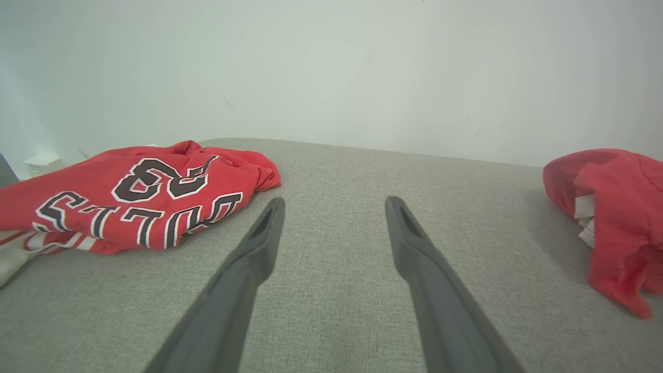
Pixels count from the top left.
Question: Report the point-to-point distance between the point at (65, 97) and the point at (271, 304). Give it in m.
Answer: About 0.821 meters

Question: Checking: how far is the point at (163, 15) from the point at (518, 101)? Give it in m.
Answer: About 0.764 meters

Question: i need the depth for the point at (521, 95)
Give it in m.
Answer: About 0.516 meters

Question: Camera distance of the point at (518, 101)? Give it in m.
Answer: About 0.523 meters

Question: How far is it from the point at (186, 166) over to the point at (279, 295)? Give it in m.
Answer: About 0.204 meters

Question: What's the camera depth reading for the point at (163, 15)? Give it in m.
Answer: About 0.492 meters

